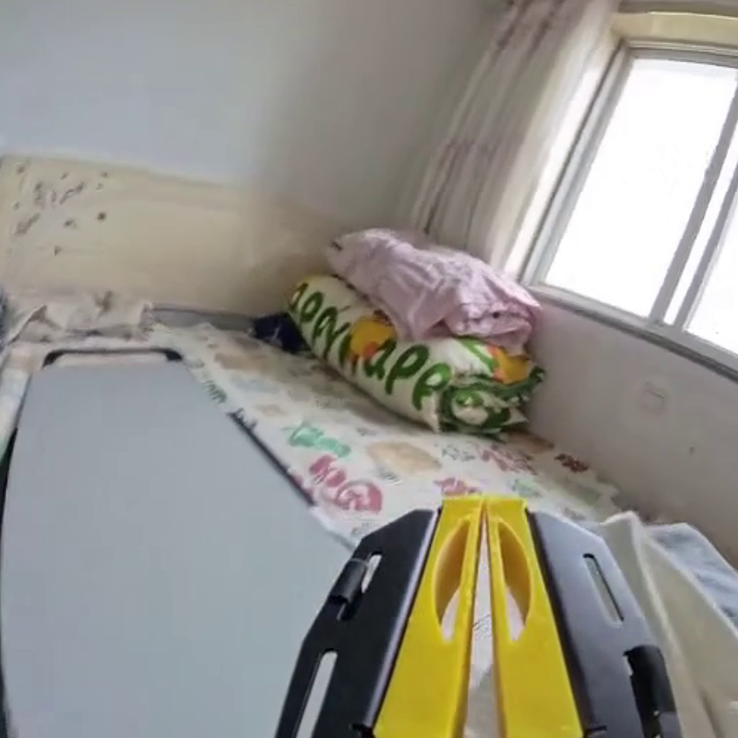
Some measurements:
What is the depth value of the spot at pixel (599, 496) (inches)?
52.5 inches
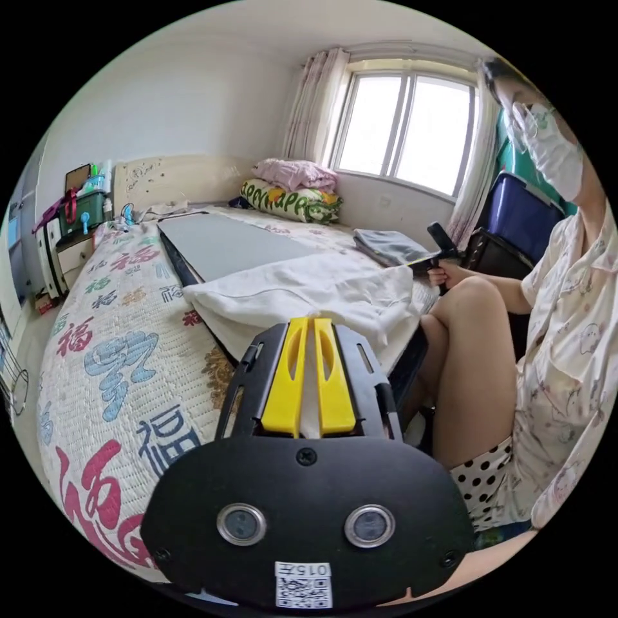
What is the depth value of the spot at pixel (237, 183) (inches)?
81.8 inches
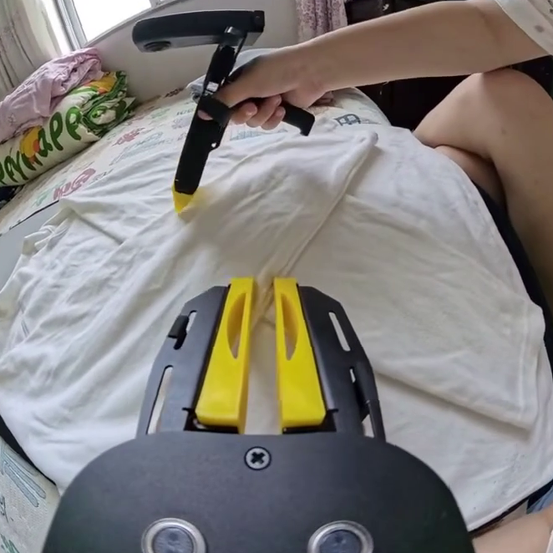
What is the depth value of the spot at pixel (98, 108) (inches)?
36.2 inches
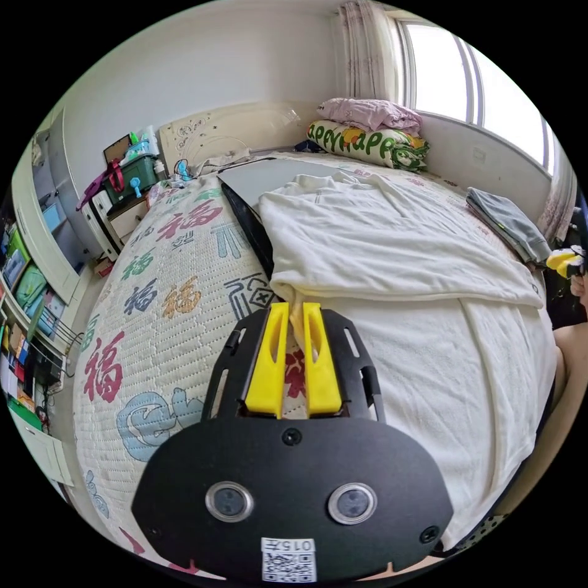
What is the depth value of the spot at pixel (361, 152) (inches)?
45.4 inches
